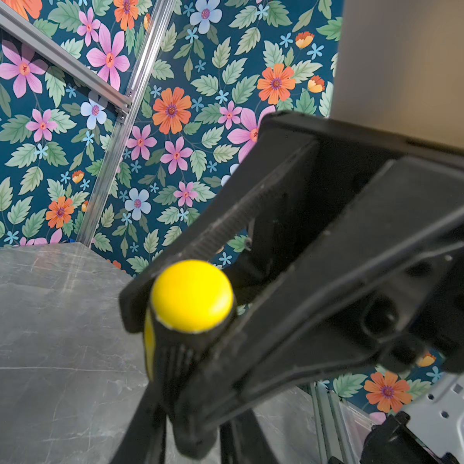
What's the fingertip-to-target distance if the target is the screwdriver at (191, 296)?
1.9 inches
